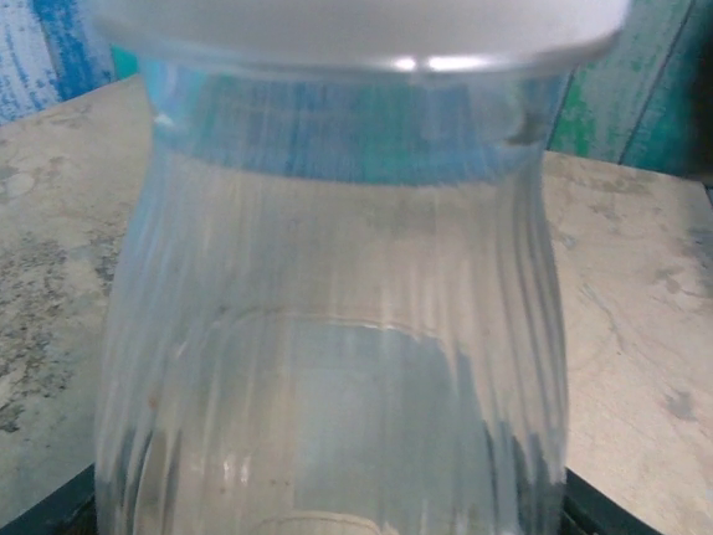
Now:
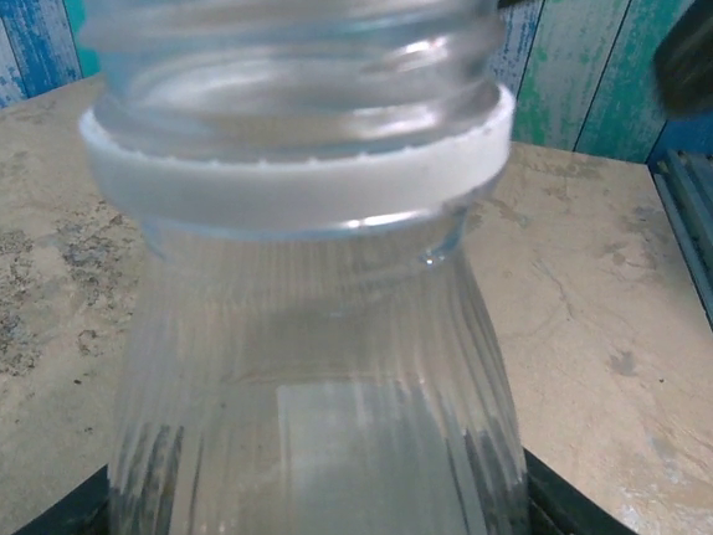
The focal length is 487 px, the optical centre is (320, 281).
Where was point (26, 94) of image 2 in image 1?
[62, 97]
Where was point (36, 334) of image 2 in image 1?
[68, 352]
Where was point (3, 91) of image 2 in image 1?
[40, 94]
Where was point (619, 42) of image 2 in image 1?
[676, 50]
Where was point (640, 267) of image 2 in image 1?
[696, 296]
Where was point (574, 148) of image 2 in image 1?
[620, 160]
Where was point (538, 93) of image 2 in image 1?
[585, 102]
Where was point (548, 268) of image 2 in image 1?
[596, 295]
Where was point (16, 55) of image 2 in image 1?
[54, 58]
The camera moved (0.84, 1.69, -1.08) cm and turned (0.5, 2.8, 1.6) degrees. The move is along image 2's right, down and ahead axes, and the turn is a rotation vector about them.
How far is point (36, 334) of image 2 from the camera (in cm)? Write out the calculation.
In image 1: (68, 352)
Lens distortion: small
With the camera's turn undone = (68, 352) rotated by (-0.5, -2.8, -1.6) degrees = (39, 366)
Parallax in y = 366 − 334 = 32 px
Pixels from centre = 366 − 281 = 85 px
Depth = (focal length × move down − pixels from centre × move ahead) / parallax = (487 × 1.69 − 85 × (-1.08)) / 32 = (823.03 − (-91.8)) / 32 = 914.83 / 32 = 28.6 cm
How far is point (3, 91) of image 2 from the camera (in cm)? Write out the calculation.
In image 1: (40, 94)
Lens distortion: small
With the camera's turn undone = (40, 94) rotated by (-0.5, -2.8, -1.6) degrees = (3, 102)
Parallax in y = 102 − 91 = 11 px
Pixels from centre = 102 − 281 = -179 px
Depth = (focal length × move down − pixels from centre × move ahead) / parallax = (487 × 1.69 − (-179) × (-1.08)) / 11 = (823.03 − 193.32) / 11 = 629.71 / 11 = 57.2 cm
